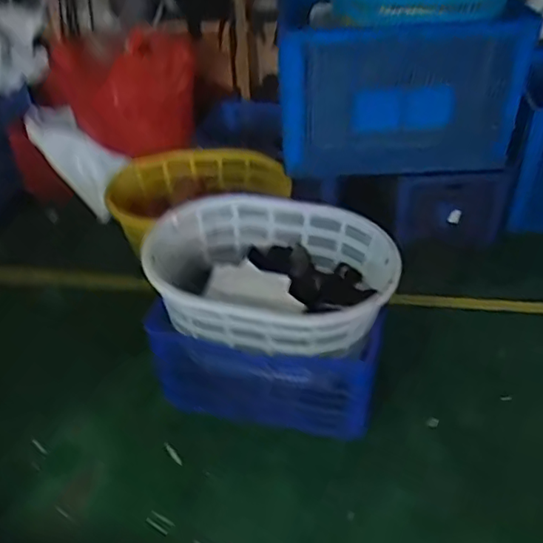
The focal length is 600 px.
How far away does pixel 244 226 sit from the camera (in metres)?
1.713

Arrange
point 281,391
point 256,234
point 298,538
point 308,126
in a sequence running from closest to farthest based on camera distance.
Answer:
1. point 298,538
2. point 281,391
3. point 256,234
4. point 308,126

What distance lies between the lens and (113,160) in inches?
85.06

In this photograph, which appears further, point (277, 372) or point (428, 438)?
point (428, 438)

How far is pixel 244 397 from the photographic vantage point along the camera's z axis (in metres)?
1.599

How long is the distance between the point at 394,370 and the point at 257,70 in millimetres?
1538

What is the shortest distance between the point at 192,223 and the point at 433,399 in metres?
0.849

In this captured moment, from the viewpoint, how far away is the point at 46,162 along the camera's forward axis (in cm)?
235.3

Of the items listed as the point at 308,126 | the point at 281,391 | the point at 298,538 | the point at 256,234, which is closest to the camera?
the point at 298,538

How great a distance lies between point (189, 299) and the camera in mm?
1389

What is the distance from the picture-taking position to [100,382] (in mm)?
1678

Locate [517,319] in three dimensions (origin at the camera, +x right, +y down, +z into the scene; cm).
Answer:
(82.7, 16.3, 200.7)

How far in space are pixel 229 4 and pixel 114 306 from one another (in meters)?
1.196

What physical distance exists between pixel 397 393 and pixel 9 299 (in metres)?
1.315

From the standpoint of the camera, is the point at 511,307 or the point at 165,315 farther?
the point at 511,307

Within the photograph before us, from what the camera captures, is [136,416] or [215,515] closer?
[215,515]

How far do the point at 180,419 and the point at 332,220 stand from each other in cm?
69.6

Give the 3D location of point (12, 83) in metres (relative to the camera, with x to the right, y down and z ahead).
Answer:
(-1.021, -0.740, 2.352)

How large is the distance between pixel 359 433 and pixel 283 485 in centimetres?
26.6

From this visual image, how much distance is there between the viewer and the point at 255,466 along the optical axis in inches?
58.21

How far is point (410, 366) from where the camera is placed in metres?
1.723

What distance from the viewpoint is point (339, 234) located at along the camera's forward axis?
1647 mm

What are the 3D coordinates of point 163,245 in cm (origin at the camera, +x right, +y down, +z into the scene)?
(-28.5, -7.0, 157.8)
